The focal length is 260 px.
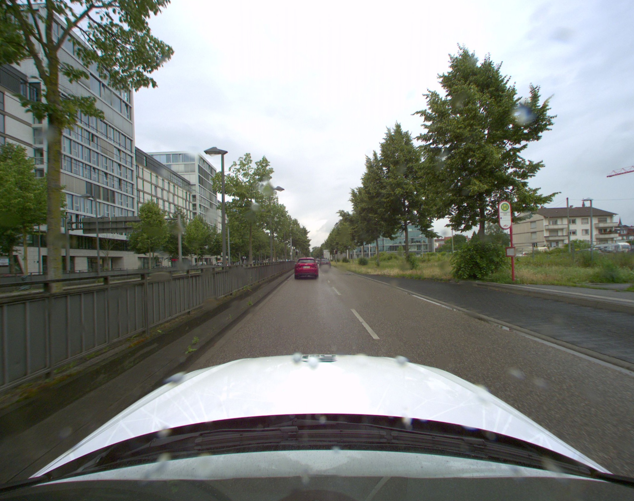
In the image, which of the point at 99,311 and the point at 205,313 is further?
the point at 205,313

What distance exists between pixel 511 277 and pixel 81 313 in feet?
45.5

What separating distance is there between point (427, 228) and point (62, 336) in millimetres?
24784

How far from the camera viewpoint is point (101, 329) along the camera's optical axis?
9.96 feet

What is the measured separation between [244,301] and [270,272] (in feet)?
25.4

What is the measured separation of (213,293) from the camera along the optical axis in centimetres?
659

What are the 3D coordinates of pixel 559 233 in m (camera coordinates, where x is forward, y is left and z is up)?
(66.27, -60.66, 4.12)

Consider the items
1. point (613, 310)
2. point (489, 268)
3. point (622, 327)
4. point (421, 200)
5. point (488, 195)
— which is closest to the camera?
point (622, 327)

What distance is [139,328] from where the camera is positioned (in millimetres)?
3672

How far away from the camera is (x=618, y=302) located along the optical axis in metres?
6.34

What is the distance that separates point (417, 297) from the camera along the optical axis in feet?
32.0

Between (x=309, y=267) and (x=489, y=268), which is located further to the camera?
(x=309, y=267)

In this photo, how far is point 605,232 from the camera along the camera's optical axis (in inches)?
2652

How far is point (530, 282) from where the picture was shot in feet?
35.5

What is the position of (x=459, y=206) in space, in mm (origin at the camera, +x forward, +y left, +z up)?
(14287, -7712, 2344)

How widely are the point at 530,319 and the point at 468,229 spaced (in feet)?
32.1

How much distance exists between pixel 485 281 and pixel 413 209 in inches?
402

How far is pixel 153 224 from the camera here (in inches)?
893

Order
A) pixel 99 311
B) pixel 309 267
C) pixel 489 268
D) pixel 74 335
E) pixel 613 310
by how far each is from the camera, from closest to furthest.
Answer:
pixel 74 335 → pixel 99 311 → pixel 613 310 → pixel 489 268 → pixel 309 267

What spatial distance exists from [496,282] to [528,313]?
5683 millimetres

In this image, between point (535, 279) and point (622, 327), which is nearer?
point (622, 327)

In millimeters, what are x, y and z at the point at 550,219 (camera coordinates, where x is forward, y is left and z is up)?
(66205, -58233, 7494)

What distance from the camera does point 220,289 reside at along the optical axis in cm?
714
